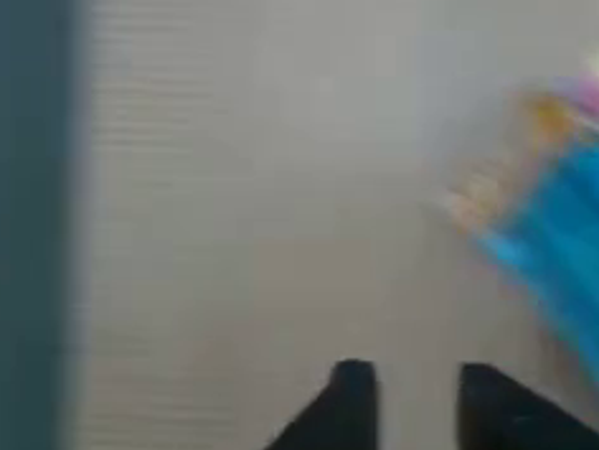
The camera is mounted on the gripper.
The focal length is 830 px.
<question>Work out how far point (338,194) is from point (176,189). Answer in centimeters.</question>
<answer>2.5 cm</answer>
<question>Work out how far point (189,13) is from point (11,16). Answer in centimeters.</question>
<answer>2.7 cm</answer>
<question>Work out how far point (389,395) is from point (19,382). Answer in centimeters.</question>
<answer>5.7 cm</answer>
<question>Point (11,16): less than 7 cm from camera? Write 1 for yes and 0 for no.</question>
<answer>0</answer>
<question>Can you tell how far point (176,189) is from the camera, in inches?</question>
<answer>5.0 in</answer>
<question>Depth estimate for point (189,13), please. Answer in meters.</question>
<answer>0.128 m</answer>
